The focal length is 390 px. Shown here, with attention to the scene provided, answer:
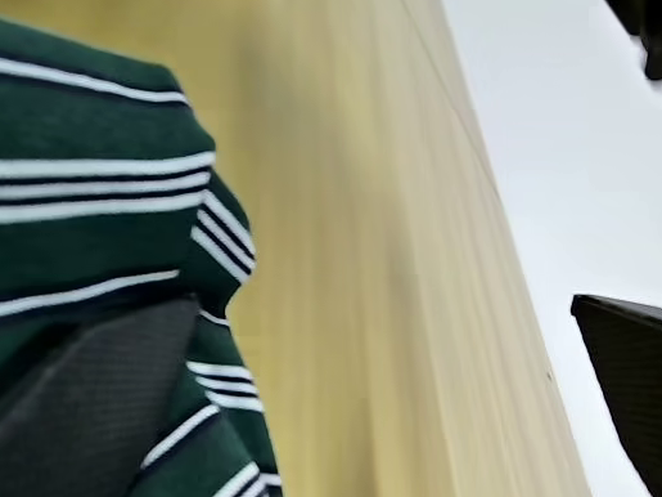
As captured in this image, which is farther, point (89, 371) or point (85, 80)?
point (85, 80)

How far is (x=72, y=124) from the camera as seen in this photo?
8.5 cm

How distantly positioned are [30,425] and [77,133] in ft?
0.197

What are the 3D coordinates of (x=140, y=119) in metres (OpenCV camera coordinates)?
(-0.046, -0.031, 0.099)

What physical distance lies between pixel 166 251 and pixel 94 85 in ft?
0.131

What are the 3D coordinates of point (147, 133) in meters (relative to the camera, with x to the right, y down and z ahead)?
(-0.045, -0.028, 0.099)

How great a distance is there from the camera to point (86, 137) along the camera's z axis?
0.285 ft

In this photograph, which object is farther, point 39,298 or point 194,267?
point 194,267

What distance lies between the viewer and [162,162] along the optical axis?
100 mm

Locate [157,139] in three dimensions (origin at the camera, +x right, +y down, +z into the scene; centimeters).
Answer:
(-4.3, -2.7, 10.1)

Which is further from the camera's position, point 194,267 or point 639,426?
point 194,267

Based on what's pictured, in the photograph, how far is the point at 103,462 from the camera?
0.211 feet

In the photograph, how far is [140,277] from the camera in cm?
9.6

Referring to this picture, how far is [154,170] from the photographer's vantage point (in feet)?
0.322

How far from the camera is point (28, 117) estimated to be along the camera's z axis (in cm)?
7.9

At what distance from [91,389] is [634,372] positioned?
96 mm

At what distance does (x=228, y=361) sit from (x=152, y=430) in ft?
0.129

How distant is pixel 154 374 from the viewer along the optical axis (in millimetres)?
79

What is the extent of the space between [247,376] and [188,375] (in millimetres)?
32

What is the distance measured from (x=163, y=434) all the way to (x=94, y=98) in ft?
0.247

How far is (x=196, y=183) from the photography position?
10.7 centimetres
